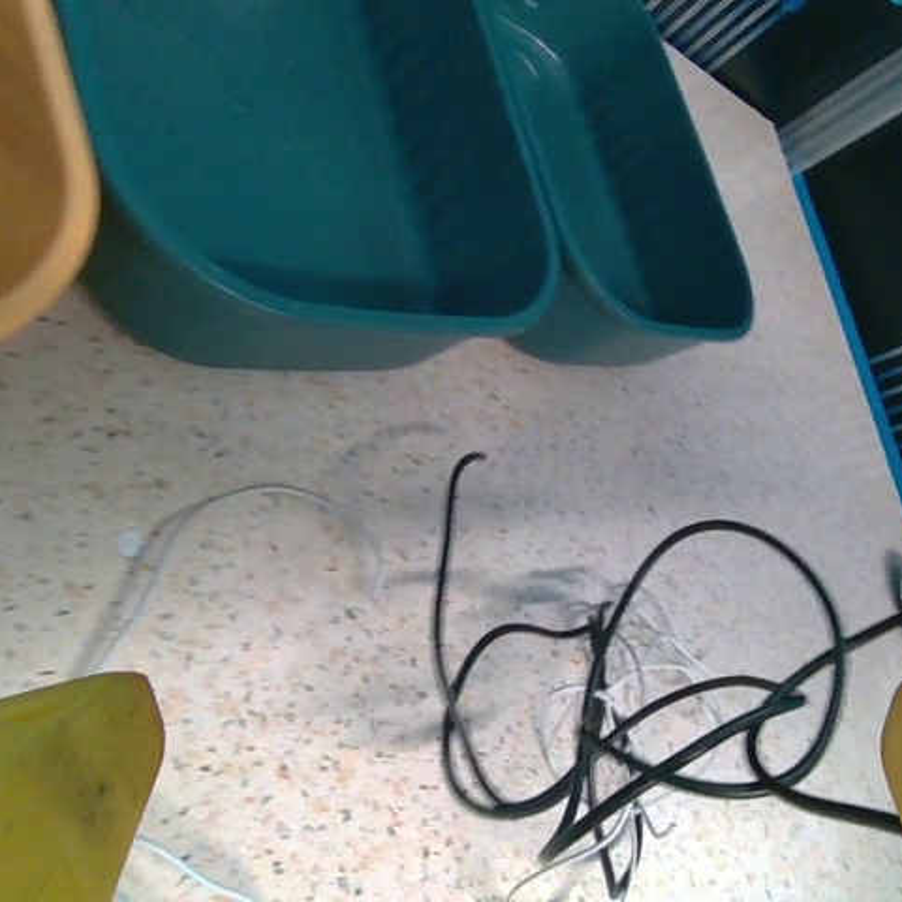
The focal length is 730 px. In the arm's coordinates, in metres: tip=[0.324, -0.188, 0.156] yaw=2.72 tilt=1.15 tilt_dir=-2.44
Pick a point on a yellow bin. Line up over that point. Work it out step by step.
Yellow bin: pixel (2, 170)
Spot straight below the gripper: (133, 775)
Error right in the picture ≈ -0.076 m
Error up in the picture ≈ 0.129 m
Picture right, in the arm's axes = (cos(yaw), sin(yaw)) = (cos(2.72), sin(2.72)) = (-0.912, 0.409)
Picture up, in the arm's axes = (-sin(yaw), cos(yaw)) = (-0.409, -0.912)
Move = error right × picture right + error up × picture up = -0.076 × (-0.912, 0.409) + 0.129 × (-0.409, -0.912) = (0.017, -0.149) m
New position = tip + move = (0.324, -0.188) + (0.017, -0.149) = (0.341, -0.337) m
Length of the move = √(0.017² + (-0.149)²) = 0.150 m
Already lined up (within 0.02 m)? 0.150 ≥ 0.02, so no
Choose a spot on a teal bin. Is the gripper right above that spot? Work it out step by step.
Teal bin: pixel (324, 198)
Spot straight below the gripper: (133, 775)
Error right in the picture ≈ 0.018 m
Error up in the picture ≈ 0.212 m
Picture right, in the arm's axes = (cos(yaw), sin(yaw)) = (cos(2.72), sin(2.72)) = (-0.912, 0.409)
Picture up, in the arm's axes = (-sin(yaw), cos(yaw)) = (-0.409, -0.912)
Move = error right × picture right + error up × picture up = 0.018 × (-0.912, 0.409) + 0.212 × (-0.409, -0.912) = (-0.103, -0.186) m
New position = tip + move = (0.324, -0.188) + (-0.103, -0.186) = (0.221, -0.374) m
Length of the move = √((-0.103)² + (-0.186)²) = 0.213 m
Lined up (within 0.02 m)? 0.213 ≥ 0.02, so no
